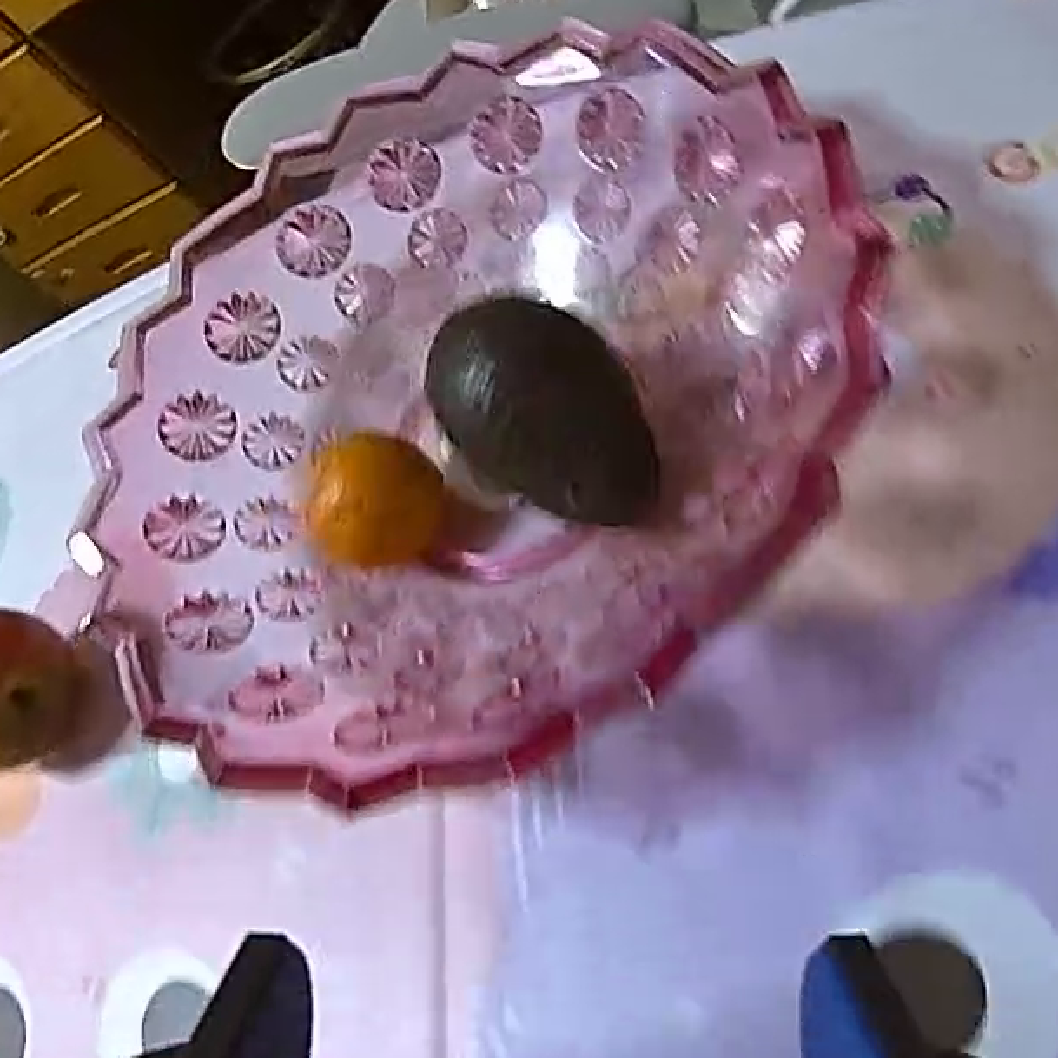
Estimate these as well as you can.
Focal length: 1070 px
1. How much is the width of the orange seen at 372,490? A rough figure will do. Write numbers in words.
Five centimetres.
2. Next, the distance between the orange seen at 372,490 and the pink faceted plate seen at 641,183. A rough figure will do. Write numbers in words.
Fourteen centimetres.
